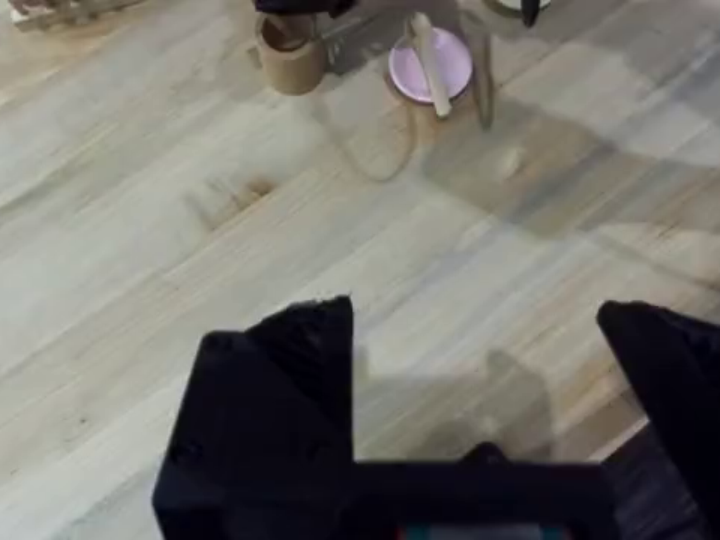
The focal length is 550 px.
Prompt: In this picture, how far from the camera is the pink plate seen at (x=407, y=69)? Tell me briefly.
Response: About 0.526 metres.

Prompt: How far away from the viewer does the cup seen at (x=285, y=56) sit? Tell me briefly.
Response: 0.472 metres from the camera.

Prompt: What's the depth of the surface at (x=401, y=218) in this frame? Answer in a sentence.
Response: It's 0.499 metres away.

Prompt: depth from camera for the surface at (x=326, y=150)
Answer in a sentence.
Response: That's 0.515 metres.

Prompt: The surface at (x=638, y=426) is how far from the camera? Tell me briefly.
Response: Depth: 0.458 metres.

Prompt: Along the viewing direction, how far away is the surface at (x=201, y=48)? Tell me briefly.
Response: 0.539 metres.

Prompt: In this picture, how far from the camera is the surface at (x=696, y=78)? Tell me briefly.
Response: Somewhere near 0.531 metres.

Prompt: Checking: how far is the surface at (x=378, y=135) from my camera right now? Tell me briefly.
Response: Estimated at 0.518 metres.

